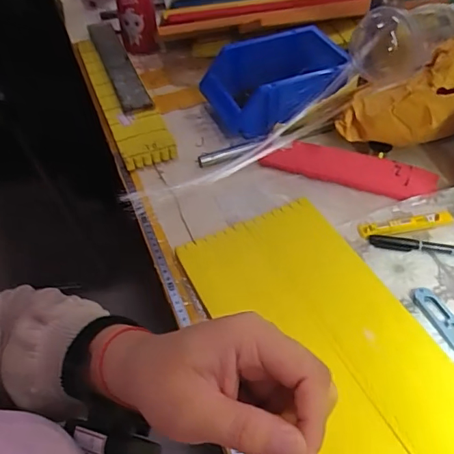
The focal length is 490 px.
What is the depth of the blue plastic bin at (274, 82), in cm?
67.9
